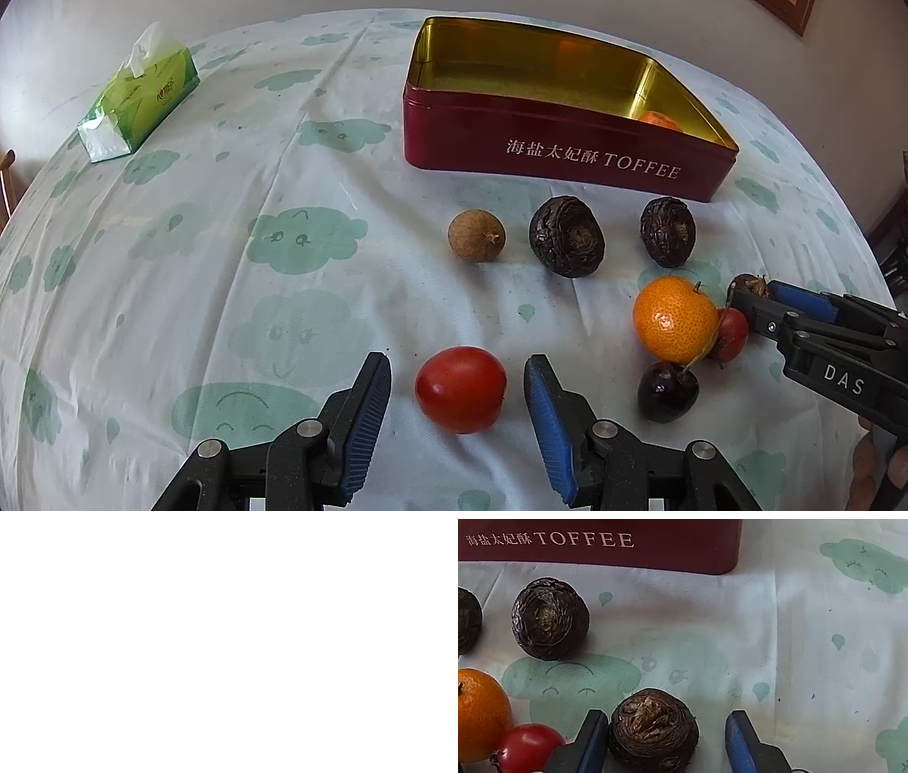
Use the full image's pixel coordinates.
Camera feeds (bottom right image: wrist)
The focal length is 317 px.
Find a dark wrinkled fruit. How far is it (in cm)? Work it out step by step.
Pixel: (653, 734)
Edge pixels: (613, 711), (691, 756)
Size in the image = √((691 − 613)² + (756 − 711)²) = 90 px
Actual size ≈ 3.3 cm
Depth = focal length × actual size ÷ size in the image = 317 × 3.3 ÷ 90 = 11.6 cm
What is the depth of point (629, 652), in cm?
14.9
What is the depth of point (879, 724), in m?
0.119
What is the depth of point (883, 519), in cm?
19.6
